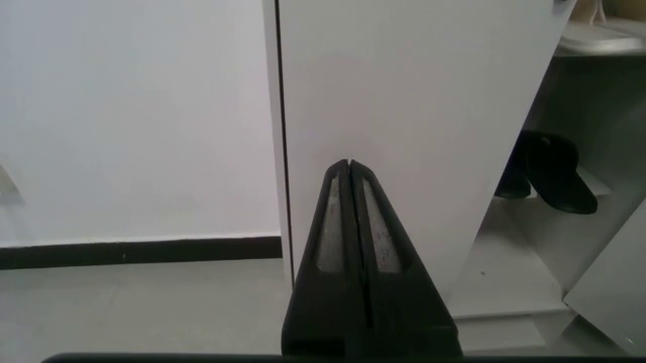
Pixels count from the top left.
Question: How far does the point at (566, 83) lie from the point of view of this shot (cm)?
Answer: 52.2

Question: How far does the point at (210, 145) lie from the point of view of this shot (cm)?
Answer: 56.5

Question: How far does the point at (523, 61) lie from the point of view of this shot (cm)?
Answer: 26.2

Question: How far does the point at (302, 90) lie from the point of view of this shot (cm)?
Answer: 25.0

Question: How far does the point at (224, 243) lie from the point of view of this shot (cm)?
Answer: 69.9

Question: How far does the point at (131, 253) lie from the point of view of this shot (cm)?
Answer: 69.3

